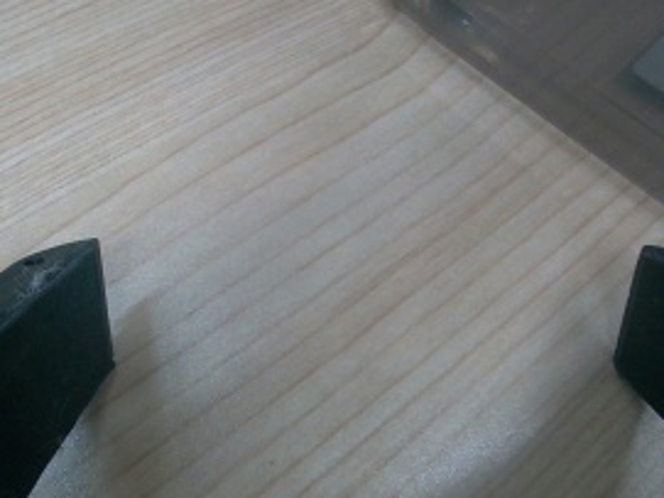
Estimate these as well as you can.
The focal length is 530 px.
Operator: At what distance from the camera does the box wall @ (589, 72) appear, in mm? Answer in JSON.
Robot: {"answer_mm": 127}
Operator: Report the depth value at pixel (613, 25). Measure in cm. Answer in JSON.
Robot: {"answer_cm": 13.4}
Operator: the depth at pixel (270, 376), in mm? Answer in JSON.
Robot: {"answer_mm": 95}
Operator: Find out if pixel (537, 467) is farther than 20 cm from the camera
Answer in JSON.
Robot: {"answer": false}
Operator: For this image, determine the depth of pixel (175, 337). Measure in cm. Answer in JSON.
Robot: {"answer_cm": 9.7}
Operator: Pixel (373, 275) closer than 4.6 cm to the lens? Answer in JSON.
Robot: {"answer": false}
